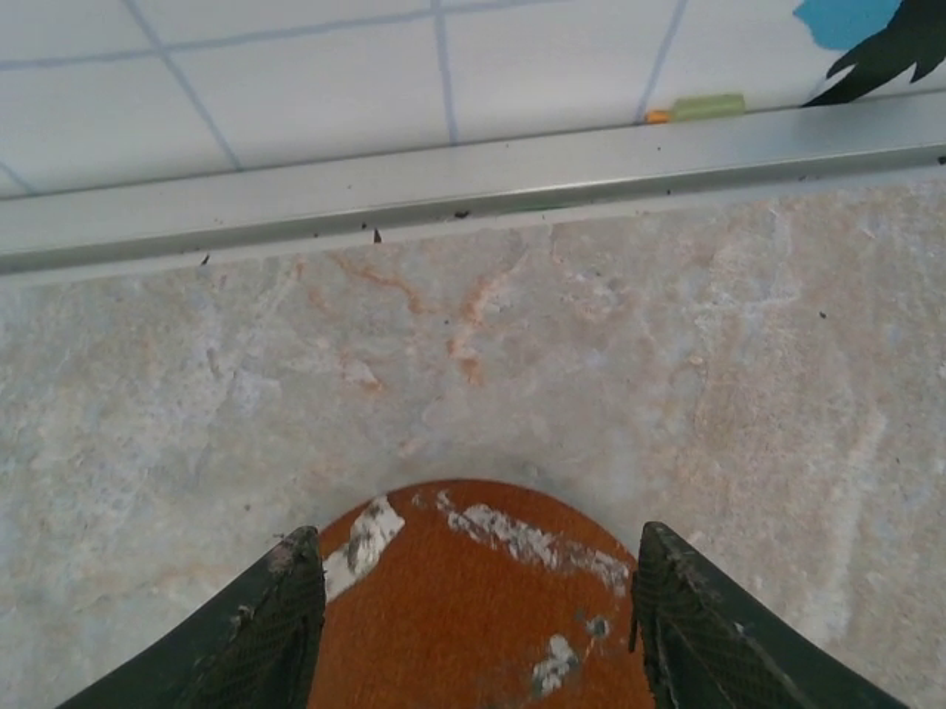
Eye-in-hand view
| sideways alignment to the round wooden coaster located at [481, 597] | Right 0.1 cm. |
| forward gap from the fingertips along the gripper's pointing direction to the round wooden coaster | 2.6 cm. |
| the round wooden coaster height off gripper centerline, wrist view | Down 4.1 cm. |
